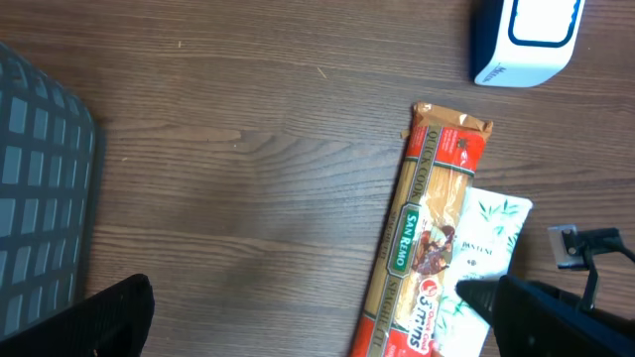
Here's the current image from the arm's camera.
fingertips—the white barcode scanner at pixel (523, 29) distance?

From the fingertips, the distance to the white barcode scanner at pixel (523, 29) comes to 38.8 centimeters.

Estimate depth: the grey plastic basket at pixel (50, 130).

The grey plastic basket at pixel (50, 130) sits 26.9 centimeters from the camera.

Along the approach direction, how far must the gripper still advance to reach the packet at pixel (450, 134)?

To be level with the packet at pixel (450, 134), the gripper must still advance 27.4 centimeters.

How far left/right must the TCP travel to sit in line with the packet at pixel (450, 134)?

The sideways correction needed to align the end effector with the packet at pixel (450, 134) is 14.7 centimeters to the right.

